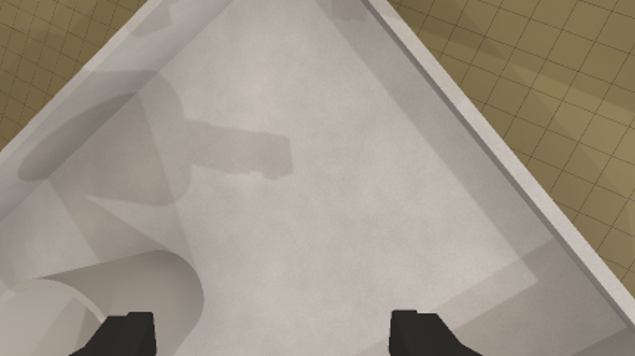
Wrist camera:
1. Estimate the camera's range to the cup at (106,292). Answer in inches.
The camera is 6.8 in from the cup at (106,292).
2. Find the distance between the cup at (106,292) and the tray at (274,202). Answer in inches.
That's roughly 3.4 in.
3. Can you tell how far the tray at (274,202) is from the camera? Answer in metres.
Roughly 0.227 m from the viewpoint.
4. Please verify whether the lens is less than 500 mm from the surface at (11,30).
yes
